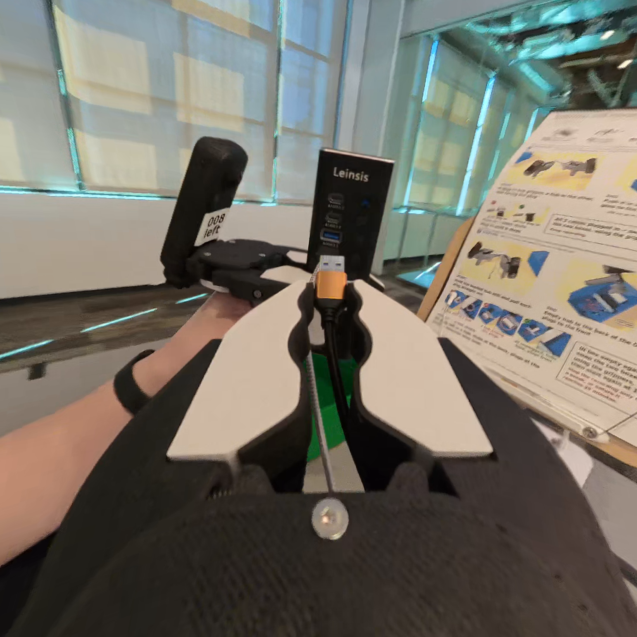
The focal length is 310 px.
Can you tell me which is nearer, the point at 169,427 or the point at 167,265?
the point at 169,427

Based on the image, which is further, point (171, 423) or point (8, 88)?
point (8, 88)

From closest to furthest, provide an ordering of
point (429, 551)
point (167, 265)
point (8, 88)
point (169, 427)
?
point (429, 551)
point (169, 427)
point (167, 265)
point (8, 88)

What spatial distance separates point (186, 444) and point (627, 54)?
650.5 centimetres

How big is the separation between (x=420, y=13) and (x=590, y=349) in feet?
11.921

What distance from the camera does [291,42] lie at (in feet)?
8.651

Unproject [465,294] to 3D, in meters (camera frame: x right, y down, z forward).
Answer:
(0.228, -0.040, 0.469)

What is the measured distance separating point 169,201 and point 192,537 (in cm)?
291.7

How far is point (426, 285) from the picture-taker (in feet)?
11.633

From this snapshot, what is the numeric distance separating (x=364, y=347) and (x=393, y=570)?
55 mm

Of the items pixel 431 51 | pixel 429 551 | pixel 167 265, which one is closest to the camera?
pixel 429 551

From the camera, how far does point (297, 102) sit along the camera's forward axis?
9.466 feet

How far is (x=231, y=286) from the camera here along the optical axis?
22.8 cm

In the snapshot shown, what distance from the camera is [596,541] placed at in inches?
2.01

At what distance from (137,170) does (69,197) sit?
0.483m

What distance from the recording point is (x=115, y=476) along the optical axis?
2.53 inches

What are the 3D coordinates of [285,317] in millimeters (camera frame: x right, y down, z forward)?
(-11, -1, 105)

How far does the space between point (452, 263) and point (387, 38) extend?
3449mm

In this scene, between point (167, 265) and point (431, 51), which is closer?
point (167, 265)

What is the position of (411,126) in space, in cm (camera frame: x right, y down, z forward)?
(120.9, -249.6, 381.8)

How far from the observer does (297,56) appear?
8.922 feet

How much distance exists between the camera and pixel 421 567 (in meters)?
0.046

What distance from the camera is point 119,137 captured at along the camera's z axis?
7.343ft
